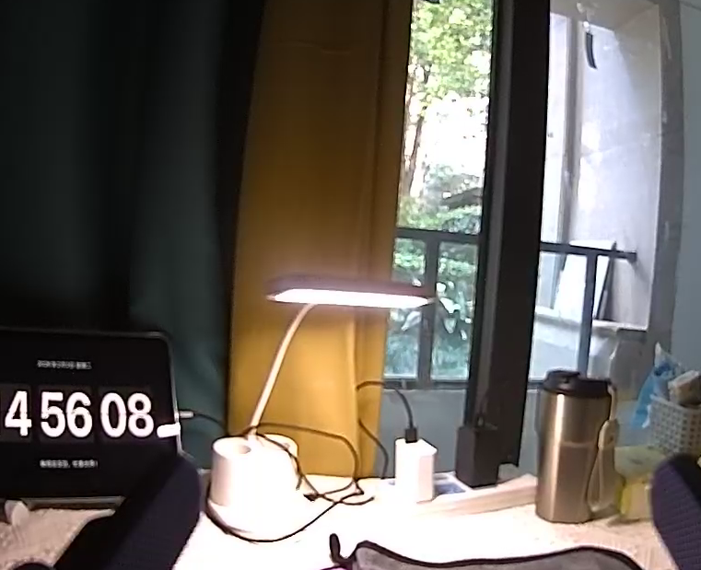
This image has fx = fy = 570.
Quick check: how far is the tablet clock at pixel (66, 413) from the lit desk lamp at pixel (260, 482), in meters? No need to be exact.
Best guess: 0.22 m.
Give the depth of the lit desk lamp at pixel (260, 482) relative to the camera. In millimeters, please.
Depth: 556 mm.
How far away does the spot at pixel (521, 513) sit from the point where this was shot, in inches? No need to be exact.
It's roughly 23 in from the lens.
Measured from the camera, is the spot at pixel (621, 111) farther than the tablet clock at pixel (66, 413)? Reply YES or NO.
YES.
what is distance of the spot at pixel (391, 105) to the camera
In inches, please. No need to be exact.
Around 23 in.
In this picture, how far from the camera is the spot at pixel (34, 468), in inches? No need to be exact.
Roughly 19 in.
